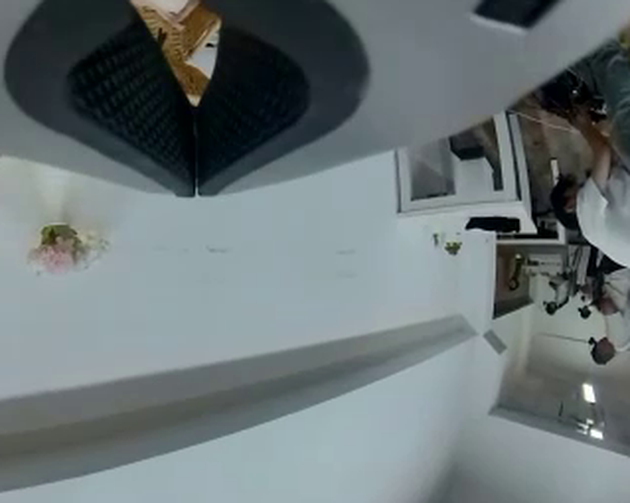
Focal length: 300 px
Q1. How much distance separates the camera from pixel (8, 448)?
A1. 0.332 m

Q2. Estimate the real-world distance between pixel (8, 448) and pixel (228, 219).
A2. 0.872 m

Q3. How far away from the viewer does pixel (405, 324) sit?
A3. 1.705 m

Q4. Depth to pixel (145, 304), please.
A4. 0.663 m

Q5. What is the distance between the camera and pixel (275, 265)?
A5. 1.007 m

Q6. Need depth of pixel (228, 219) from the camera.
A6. 0.886 m

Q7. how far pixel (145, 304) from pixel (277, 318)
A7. 0.461 m

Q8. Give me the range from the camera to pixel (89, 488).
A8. 0.357 m

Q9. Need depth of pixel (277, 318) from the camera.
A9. 0.996 m

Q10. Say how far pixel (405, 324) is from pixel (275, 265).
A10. 1.010 m

